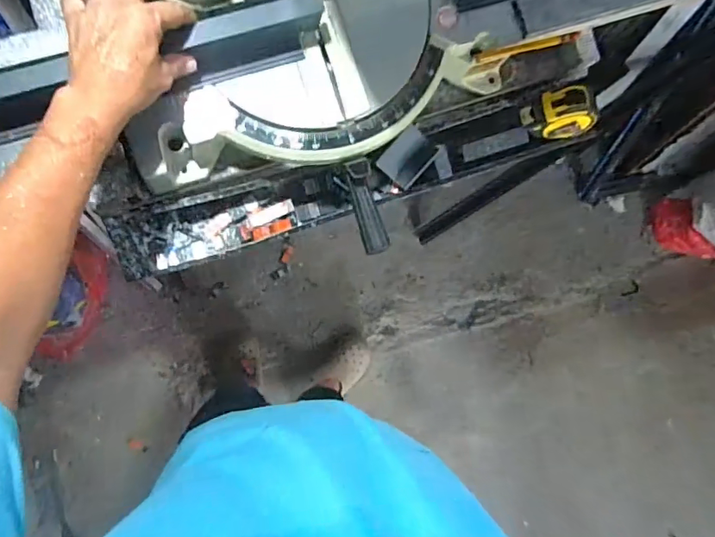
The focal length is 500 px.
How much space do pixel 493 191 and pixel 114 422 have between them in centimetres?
121.1

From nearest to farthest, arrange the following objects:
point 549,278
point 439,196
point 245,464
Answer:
1. point 245,464
2. point 439,196
3. point 549,278

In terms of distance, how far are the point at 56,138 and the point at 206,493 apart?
284mm

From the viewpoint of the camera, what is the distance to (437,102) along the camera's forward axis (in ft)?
2.179

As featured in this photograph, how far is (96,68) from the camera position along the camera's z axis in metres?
0.388

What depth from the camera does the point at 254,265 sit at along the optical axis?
1375 mm

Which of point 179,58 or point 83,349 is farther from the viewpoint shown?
point 83,349

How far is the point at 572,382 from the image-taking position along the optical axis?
1.636 meters

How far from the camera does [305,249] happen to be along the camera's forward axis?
4.663 feet

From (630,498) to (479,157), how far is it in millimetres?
1336

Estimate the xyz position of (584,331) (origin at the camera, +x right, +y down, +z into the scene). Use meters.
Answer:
(0.692, 0.197, 1.633)

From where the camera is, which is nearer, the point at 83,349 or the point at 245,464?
the point at 245,464

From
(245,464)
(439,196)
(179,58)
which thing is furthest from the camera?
(439,196)

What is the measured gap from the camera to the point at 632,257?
5.295 ft

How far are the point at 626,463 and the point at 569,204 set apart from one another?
789mm

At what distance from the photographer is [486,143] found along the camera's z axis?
675 millimetres

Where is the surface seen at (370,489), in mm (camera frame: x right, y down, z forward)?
(8, 149, 332)

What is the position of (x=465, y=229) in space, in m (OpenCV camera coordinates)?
(0.310, -0.114, 1.523)

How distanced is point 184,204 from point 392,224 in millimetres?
935

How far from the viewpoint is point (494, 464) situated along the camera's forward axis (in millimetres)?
1594

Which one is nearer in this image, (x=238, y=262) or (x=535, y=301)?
(x=238, y=262)

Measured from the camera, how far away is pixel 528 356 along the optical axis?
1603mm

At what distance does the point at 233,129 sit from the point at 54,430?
3.735 feet
